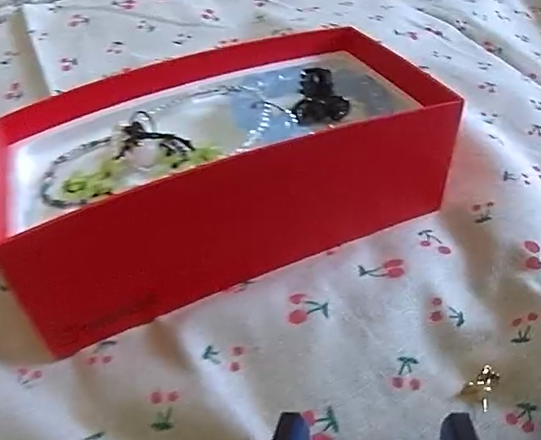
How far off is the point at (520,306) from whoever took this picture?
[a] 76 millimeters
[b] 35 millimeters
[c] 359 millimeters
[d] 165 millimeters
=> [d]
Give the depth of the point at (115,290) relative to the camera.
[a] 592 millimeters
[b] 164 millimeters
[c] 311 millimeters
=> [b]
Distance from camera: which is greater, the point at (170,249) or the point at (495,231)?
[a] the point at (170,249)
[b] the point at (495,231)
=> [b]
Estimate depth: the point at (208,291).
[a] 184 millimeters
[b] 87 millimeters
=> [a]
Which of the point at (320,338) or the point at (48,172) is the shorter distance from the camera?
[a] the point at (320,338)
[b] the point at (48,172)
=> [a]
